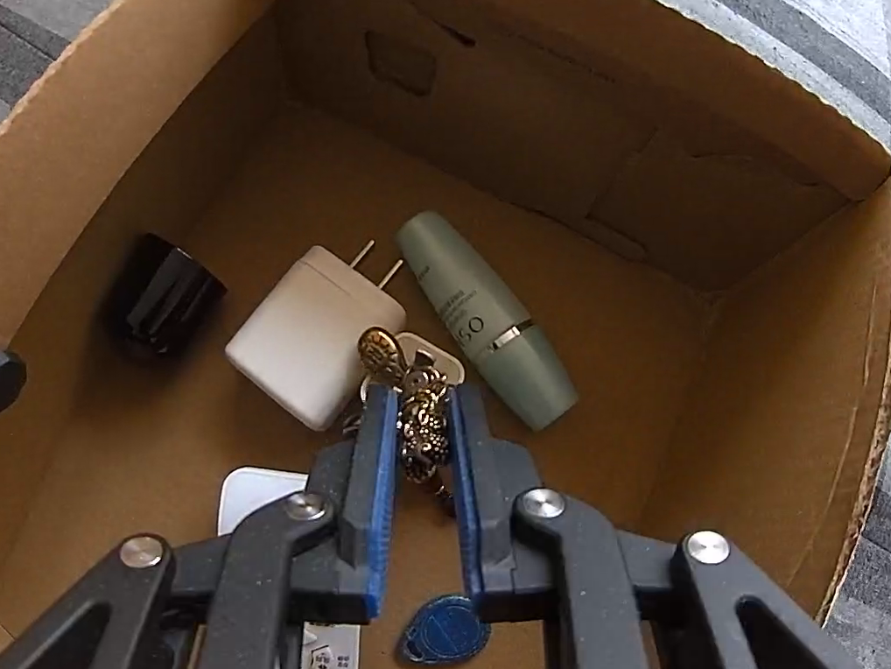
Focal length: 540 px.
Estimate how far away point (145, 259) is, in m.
0.17
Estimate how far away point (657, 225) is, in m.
0.19
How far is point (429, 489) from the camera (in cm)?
17.6
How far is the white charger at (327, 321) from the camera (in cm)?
17.8
